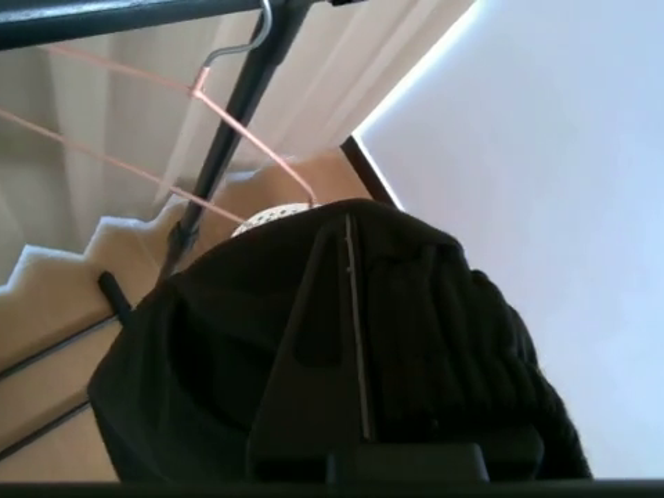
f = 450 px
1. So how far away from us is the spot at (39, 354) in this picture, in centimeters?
107.9 centimeters
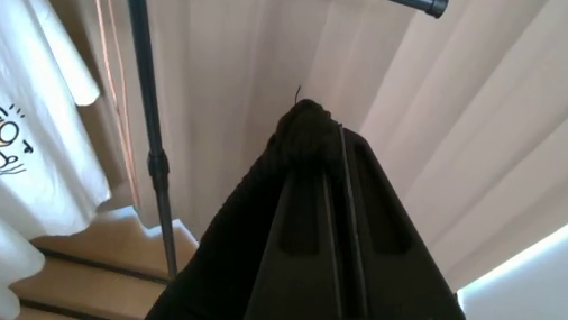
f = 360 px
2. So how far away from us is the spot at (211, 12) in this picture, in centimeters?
68.2 centimeters
